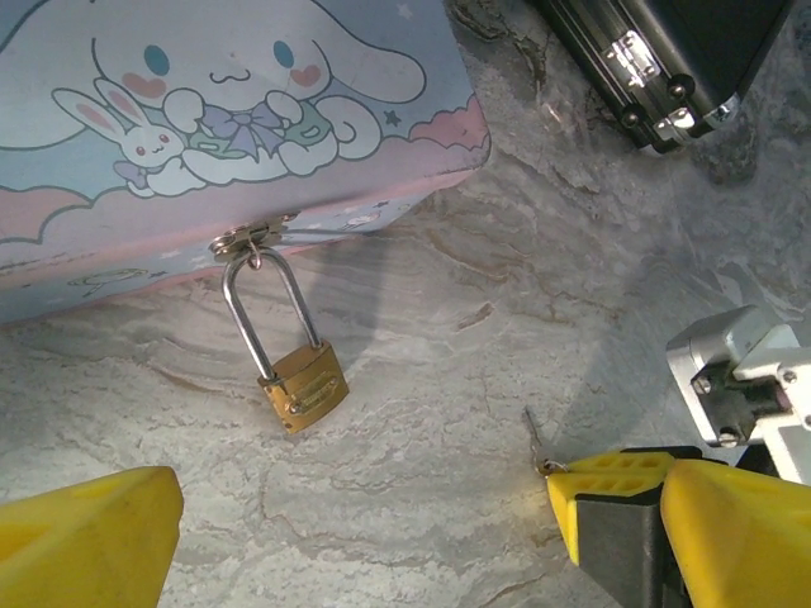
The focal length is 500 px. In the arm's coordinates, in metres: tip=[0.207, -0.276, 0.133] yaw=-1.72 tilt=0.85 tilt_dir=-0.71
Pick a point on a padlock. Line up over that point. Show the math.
Padlock: pixel (300, 390)
Going straight down, the gripper lands at: (264, 459)
Gap right in the image: about 0.007 m
Gap up in the image: about 0.025 m
Image right, in the arm's axes = (cos(yaw), sin(yaw)) = (cos(-1.72), sin(-1.72)) = (-0.149, -0.989)
Image up, in the arm's axes = (-sin(yaw), cos(yaw)) = (0.989, -0.149)
Move = gap right * image right + gap up * image up = 0.007 * (-0.149, -0.989) + 0.025 * (0.989, -0.149) = (0.024, -0.011) m
Target = tip + move = (0.207, -0.276) + (0.024, -0.011) = (0.231, -0.287) m
Distance to move = sqrt(0.024^2 + (-0.011)^2) = 0.026 m
Lined up before moving (within 0.02 m)? 0.026 >= 0.02, so no
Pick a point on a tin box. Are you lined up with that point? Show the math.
Tin box: pixel (380, 115)
Going straight down, the gripper lands at: (264, 459)
Gap right in the image: about 0.010 m
Gap up in the image: about 0.108 m
Image right, in the arm's axes = (cos(yaw), sin(yaw)) = (cos(-1.72), sin(-1.72)) = (-0.149, -0.989)
Image up, in the arm's axes = (-sin(yaw), cos(yaw)) = (0.989, -0.149)
Move = gap right * image right + gap up * image up = 0.010 * (-0.149, -0.989) + 0.108 * (0.989, -0.149) = (0.105, -0.026) m
Target = tip + move = (0.207, -0.276) + (0.105, -0.026) = (0.312, -0.302) m
Distance to move = sqrt(0.105^2 + (-0.026)^2) = 0.108 m
Lined up (within 0.02 m)? 0.108 >= 0.02, so no
